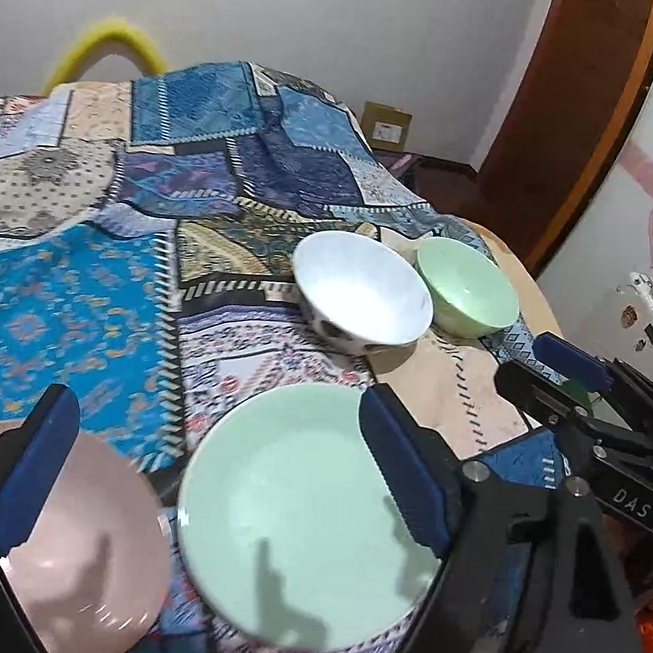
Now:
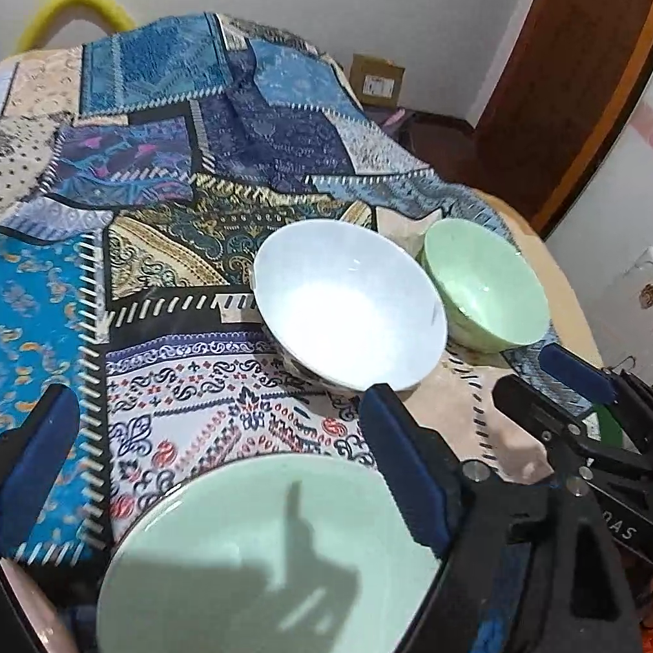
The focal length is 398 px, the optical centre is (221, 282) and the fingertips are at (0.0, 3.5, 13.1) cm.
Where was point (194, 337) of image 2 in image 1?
[247, 307]
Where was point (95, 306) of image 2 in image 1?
[169, 285]
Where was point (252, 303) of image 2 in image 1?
[289, 289]
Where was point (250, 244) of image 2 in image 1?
[286, 247]
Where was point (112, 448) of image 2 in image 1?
[186, 383]
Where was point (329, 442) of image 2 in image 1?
[347, 385]
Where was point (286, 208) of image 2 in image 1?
[313, 224]
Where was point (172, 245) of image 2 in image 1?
[228, 244]
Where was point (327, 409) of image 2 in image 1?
[345, 364]
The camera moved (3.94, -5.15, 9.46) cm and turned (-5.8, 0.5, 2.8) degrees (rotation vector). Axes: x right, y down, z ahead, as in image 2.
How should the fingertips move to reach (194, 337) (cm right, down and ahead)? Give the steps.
In image 1: (247, 307)
Lens distortion: small
Corrected for the turn = (247, 307) rotated by (5.8, -0.5, -2.8) degrees = (244, 265)
Parallax in y = 265 - 337 = -72 px
Pixels from centre = 265 - 282 = -17 px
Depth = (focal length * move down - pixels from centre * move ahead) / parallax = (398 * (-5.15) - (-17) * 9.46) / (-72) = (-2049.7 - (-160.82)) / (-72) = -1888.88 / (-72) = 26.2 cm
Right of the camera = (x - centre x) * depth / focal length = (194 - 221) * 26.2 / 398 = -1.8 cm
Down from the camera = (y - centre y) * depth / focal length = (337 - 282) * 26.2 / 398 = 3.6 cm
From the fingertips = (right, down, depth) - fingertips = (-1.8, 3.6, 26.2) - (0.0, 3.5, 13.1) = (-1.8, 0.1, 13.1) cm
Would closing now pinch that exact spot? no
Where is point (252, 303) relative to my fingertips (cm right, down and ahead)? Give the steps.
In image 1: (289, 289)
Lens distortion: small
Corrected for the turn = (289, 289) rotated by (5.8, -0.5, -2.8) degrees = (285, 245)
Parallax in y = 245 - 303 = -58 px
Pixels from centre = 245 - 282 = -37 px
Depth = (focal length * move down - pixels from centre * move ahead) / parallax = (398 * (-5.15) - (-37) * 9.46) / (-58) = (-2049.7 - (-350.02)) / (-58) = -1699.68 / (-58) = 29.3 cm
Right of the camera = (x - centre x) * depth / focal length = (252 - 221) * 29.3 / 398 = 2.3 cm
Down from the camera = (y - centre y) * depth / focal length = (303 - 282) * 29.3 / 398 = 1.5 cm
From the fingertips = (right, down, depth) - fingertips = (2.3, 1.5, 29.3) - (0.0, 3.5, 13.1) = (2.3, -2.0, 16.2) cm
Would closing now pinch that exact spot? no
